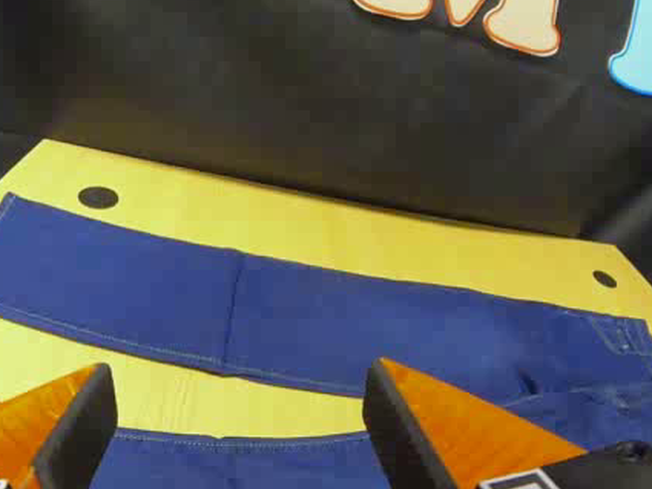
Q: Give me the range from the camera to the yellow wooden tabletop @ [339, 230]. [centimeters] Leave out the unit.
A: 63.8
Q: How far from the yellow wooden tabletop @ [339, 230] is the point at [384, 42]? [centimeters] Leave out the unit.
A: 28.0
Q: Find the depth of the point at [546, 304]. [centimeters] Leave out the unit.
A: 61.2
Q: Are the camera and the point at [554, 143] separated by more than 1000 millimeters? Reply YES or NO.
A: NO
